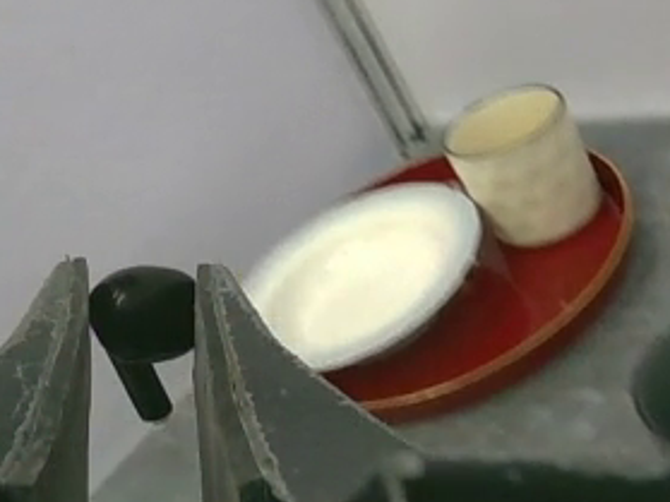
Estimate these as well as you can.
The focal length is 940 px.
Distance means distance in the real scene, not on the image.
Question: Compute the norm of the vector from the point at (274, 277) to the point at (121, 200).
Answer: 153 millimeters

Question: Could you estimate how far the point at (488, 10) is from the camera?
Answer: 849 millimeters

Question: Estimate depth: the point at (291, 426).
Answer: 86 millimeters

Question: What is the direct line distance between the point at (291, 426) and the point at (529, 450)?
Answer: 503 millimeters

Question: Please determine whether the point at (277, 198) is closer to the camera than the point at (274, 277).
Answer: no

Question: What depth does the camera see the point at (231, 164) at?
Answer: 880 millimeters

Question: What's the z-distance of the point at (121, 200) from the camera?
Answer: 805 millimeters

